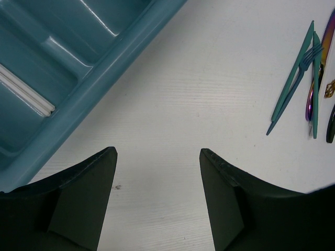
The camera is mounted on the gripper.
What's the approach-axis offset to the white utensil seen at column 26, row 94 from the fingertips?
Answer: Still 9.4cm.
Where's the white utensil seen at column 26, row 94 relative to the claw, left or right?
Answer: Left, I think.
